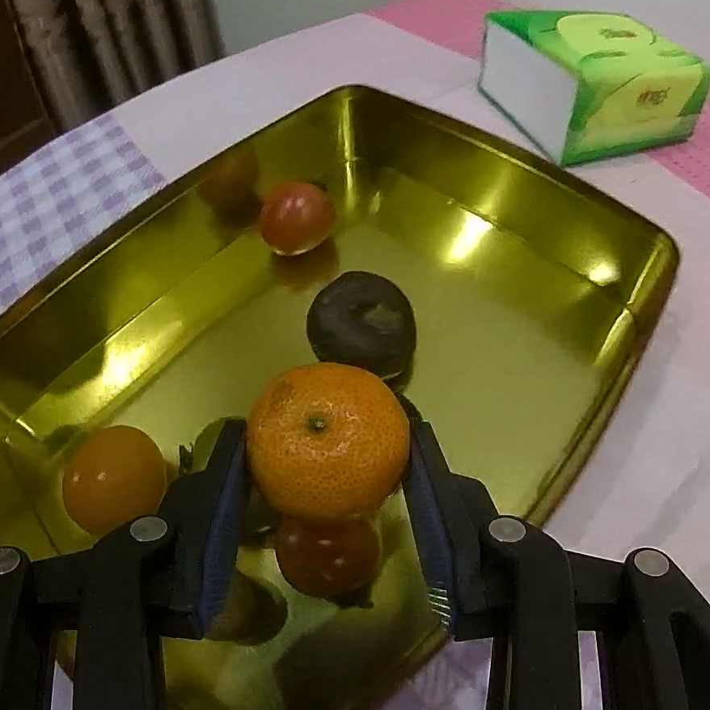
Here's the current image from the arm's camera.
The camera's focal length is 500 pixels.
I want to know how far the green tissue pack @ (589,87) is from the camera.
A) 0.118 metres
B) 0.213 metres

B

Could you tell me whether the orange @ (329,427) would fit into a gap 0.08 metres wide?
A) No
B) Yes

B

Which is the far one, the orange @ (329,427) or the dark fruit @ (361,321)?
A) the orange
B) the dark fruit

B

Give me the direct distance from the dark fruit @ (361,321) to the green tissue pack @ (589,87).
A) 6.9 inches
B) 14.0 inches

A

